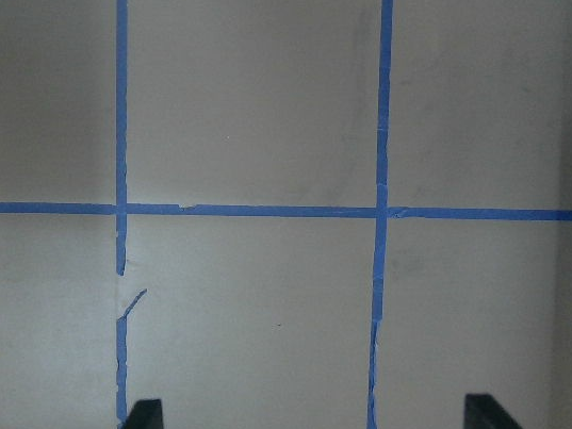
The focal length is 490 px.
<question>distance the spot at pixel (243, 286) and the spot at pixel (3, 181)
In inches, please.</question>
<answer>9.9</answer>
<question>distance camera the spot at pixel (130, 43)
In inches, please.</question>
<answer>18.1</answer>
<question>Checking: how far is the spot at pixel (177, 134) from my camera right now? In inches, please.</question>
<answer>18.3</answer>
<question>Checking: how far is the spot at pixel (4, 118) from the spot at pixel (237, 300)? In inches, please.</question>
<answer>11.1</answer>
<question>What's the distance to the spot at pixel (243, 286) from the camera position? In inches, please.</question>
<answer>18.6</answer>
